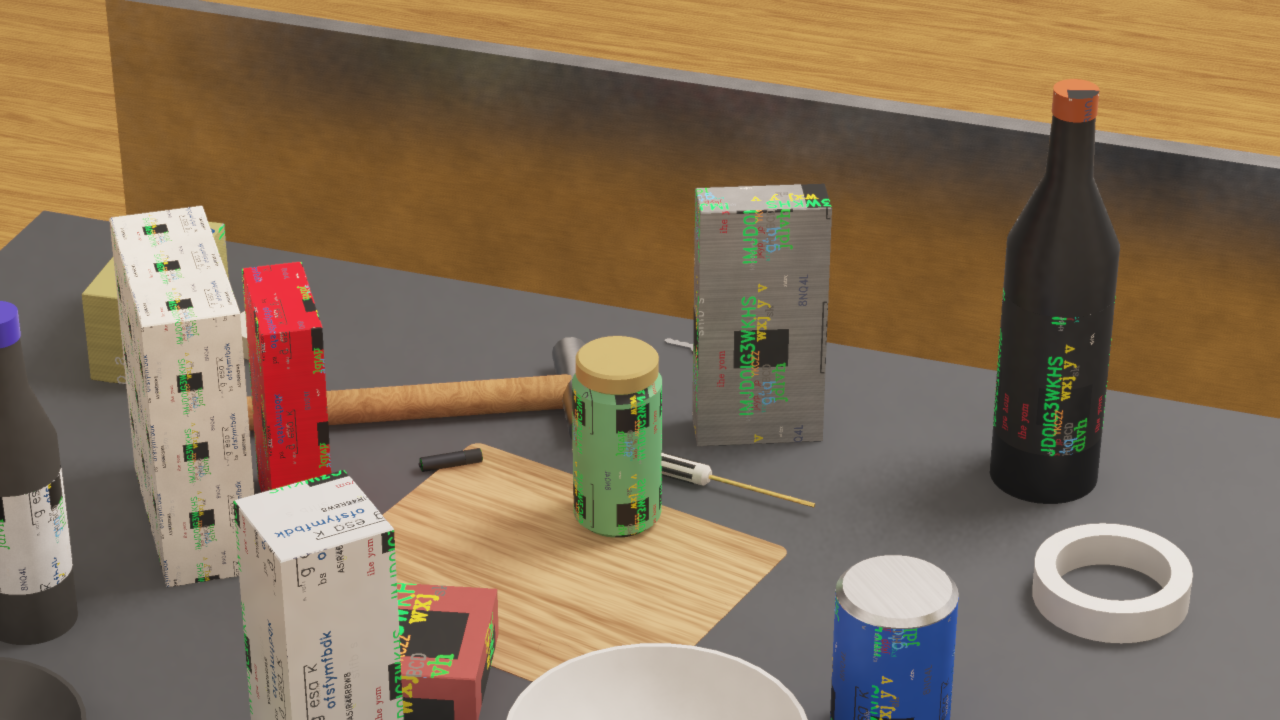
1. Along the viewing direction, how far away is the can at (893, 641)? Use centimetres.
About 176 cm.
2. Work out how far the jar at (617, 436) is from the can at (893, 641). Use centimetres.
It's about 29 cm.
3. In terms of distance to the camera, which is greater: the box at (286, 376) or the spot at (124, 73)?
The spot at (124, 73) is further away.
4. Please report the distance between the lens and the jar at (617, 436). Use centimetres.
Roughly 197 cm from the viewpoint.
